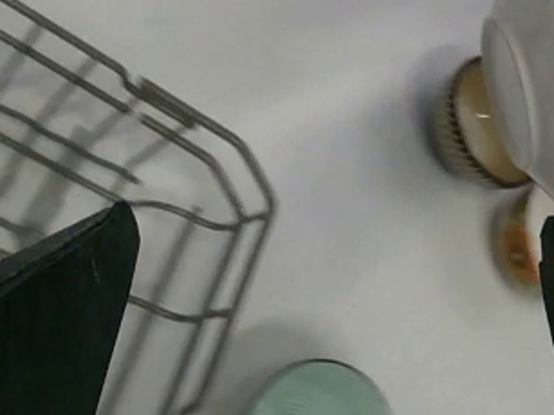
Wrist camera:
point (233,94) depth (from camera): 502 millimetres.
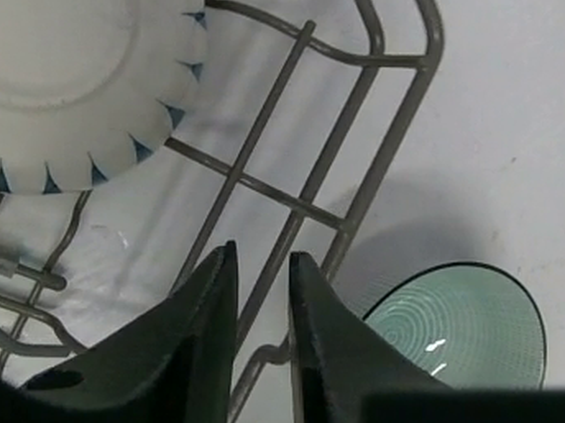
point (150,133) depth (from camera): 209 millimetres.
